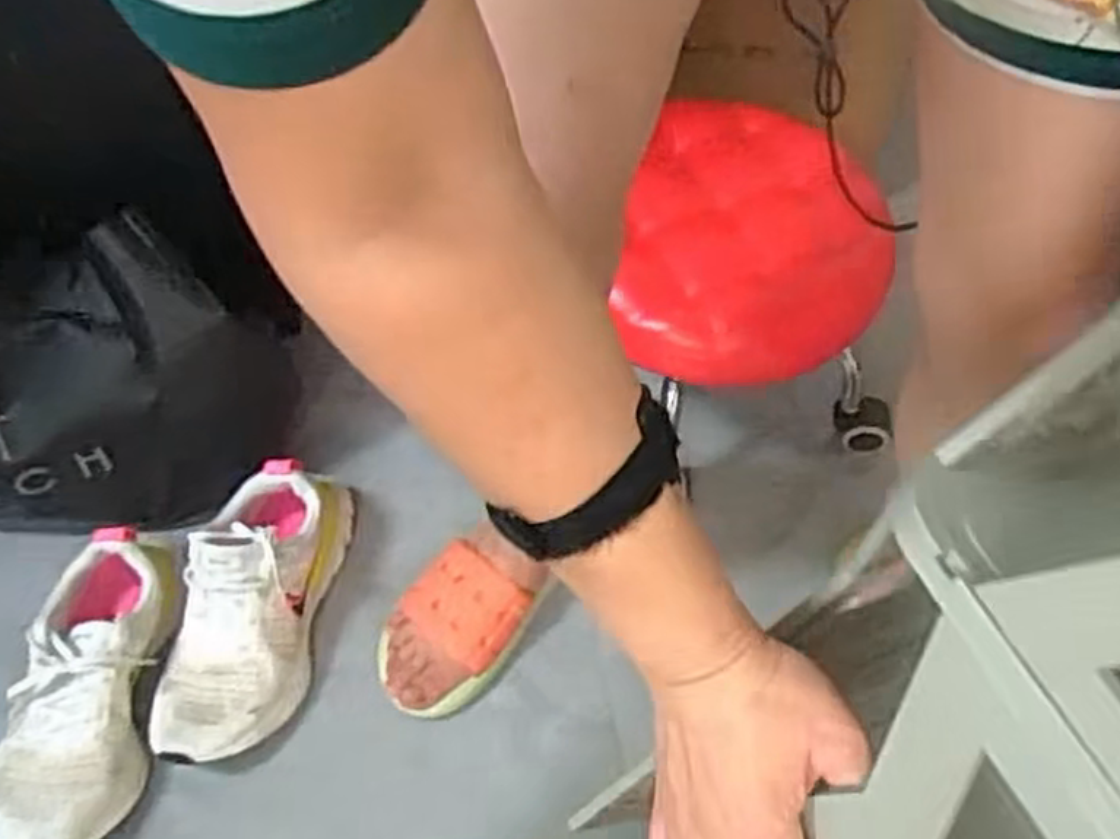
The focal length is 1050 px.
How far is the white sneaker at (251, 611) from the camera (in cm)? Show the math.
Opposite edges: (291, 460), (207, 764)
True span across the view ≈ 25.7 cm
Span in the image = √((291 − 207)² + (764 − 460)²) = 315 px
Depth = focal length × true span ÷ span in the image = 1050 × 25.7 ÷ 315 = 85.7 cm
